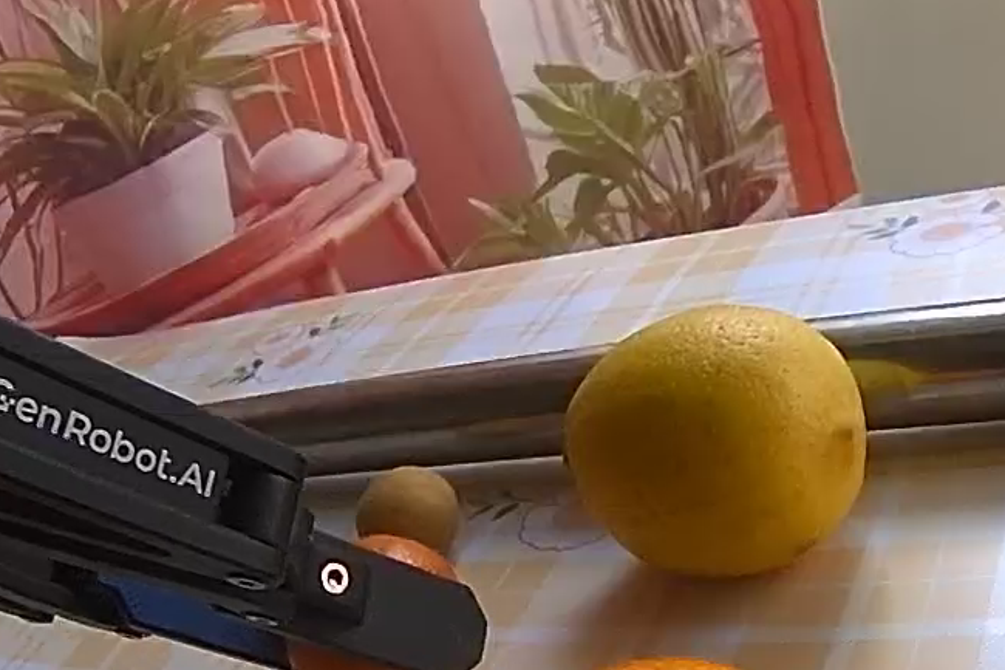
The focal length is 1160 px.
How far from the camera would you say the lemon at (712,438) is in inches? 8.6in.
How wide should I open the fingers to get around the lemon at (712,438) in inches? 2.5in.
